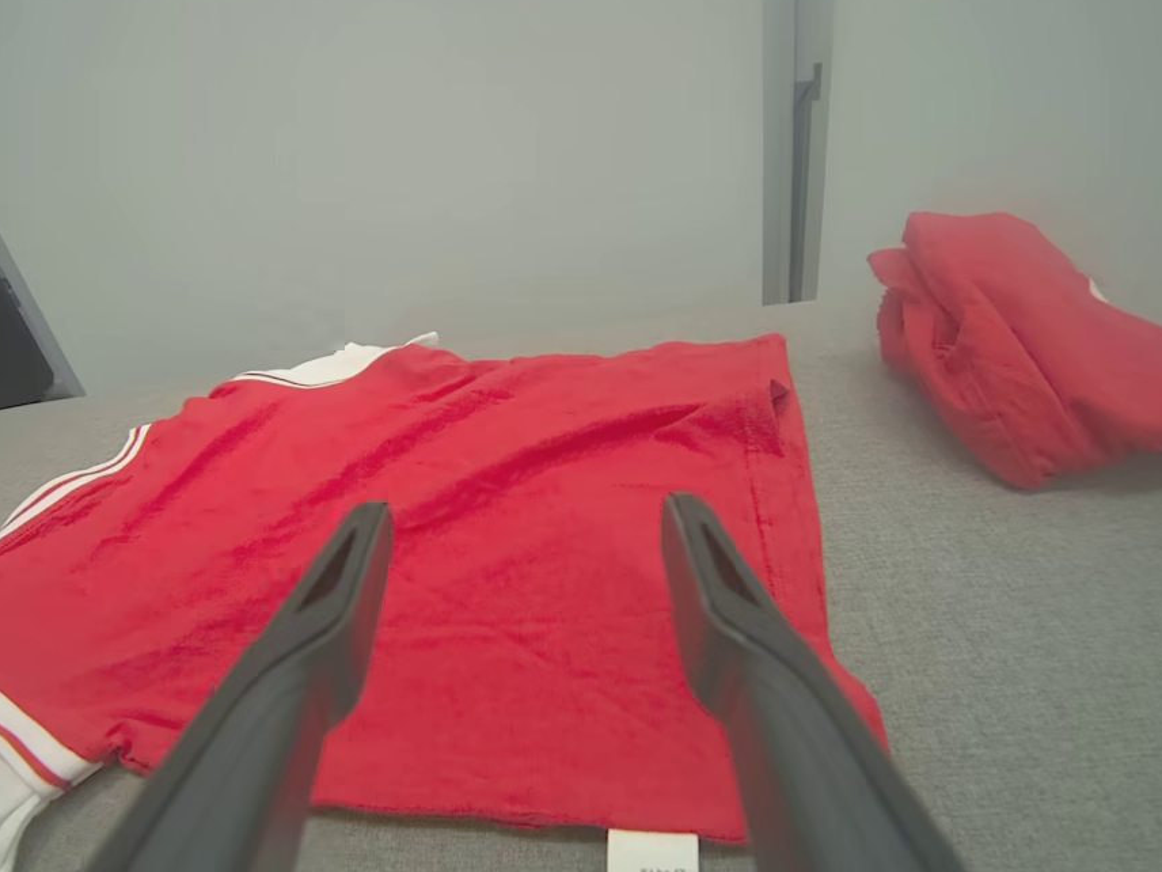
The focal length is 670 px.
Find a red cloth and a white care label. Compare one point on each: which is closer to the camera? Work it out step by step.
Red cloth: pixel (1064, 386), depth ≈ 26.2 cm
White care label: pixel (654, 857), depth ≈ 18.3 cm
Compare the depths: 18.3 < 26.2
Answer: white care label
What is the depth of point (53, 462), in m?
0.455
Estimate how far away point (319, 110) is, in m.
0.737
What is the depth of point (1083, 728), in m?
0.194
